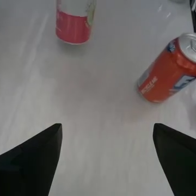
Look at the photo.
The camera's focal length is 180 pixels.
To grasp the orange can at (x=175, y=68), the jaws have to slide right.
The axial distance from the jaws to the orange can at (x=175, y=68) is 14.8 cm.
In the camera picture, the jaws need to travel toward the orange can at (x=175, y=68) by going up.
